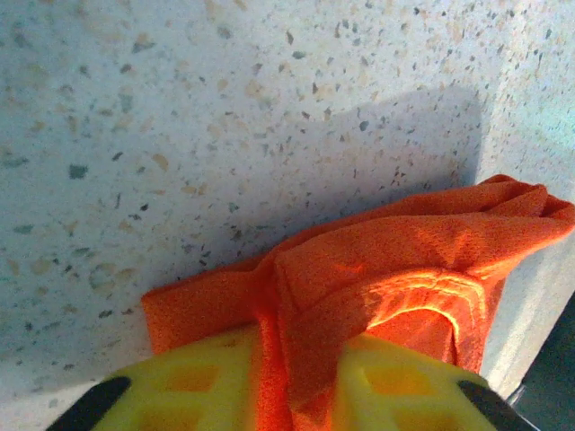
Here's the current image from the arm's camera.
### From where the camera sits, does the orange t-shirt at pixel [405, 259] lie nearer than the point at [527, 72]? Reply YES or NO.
YES

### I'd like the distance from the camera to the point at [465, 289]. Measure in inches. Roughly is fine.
I'd say 4 in.

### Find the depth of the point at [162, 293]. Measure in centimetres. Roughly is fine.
Close to 8 cm.

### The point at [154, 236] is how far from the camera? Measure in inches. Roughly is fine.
That's 3 in.

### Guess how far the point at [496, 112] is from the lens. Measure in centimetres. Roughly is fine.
Somewhere near 15 cm.

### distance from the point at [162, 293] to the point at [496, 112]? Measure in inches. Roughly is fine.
Around 6 in.

